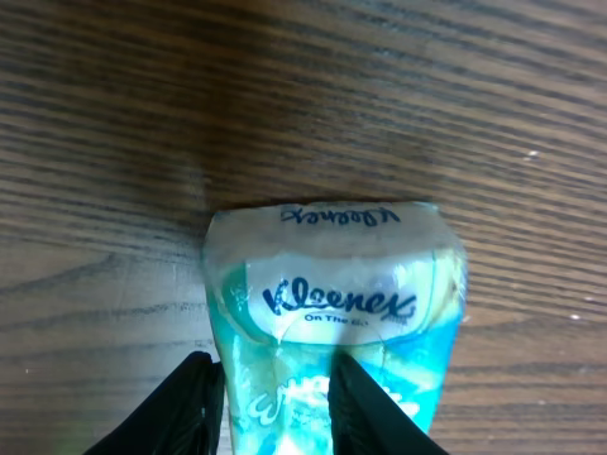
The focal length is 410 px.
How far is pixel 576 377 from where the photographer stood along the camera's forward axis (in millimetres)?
141

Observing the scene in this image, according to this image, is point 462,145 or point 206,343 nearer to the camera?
point 462,145

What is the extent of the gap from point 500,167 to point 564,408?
0.345ft

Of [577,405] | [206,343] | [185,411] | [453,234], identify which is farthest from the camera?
[577,405]

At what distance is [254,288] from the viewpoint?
81 mm

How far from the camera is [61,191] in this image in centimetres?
8.9

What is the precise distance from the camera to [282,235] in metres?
0.086

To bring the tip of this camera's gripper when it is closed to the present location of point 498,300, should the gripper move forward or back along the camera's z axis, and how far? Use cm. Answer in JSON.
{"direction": "forward", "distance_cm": 2.5}

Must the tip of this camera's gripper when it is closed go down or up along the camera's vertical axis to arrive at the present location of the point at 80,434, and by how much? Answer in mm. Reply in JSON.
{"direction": "down", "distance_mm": 38}

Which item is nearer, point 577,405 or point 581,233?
point 581,233

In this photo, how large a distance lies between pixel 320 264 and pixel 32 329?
8.7 cm

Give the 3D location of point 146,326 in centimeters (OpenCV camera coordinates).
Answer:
(-4.5, 2.8, 11.3)

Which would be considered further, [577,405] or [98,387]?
[577,405]

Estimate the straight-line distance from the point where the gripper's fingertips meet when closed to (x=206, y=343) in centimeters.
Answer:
3.1

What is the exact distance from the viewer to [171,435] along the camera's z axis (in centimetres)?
6.2

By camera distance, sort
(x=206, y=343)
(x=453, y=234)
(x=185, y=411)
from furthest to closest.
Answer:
(x=206, y=343) → (x=453, y=234) → (x=185, y=411)

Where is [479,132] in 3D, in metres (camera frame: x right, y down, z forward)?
(0.038, -0.021, 0.092)

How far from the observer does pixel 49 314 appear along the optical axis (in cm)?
10.7

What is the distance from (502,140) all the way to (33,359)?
139 millimetres

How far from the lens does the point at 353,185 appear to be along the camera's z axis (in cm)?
9.6

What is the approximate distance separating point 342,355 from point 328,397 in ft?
0.042

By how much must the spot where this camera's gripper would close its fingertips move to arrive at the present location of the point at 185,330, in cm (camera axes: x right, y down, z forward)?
(-2.5, -0.5, 2.0)

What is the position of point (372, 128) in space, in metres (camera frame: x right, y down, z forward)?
(0.014, -0.021, 0.089)

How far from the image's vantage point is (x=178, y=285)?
10.6cm

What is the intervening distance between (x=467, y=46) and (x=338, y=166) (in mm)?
34

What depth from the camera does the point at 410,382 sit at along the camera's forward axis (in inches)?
3.66

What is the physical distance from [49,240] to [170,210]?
0.103ft
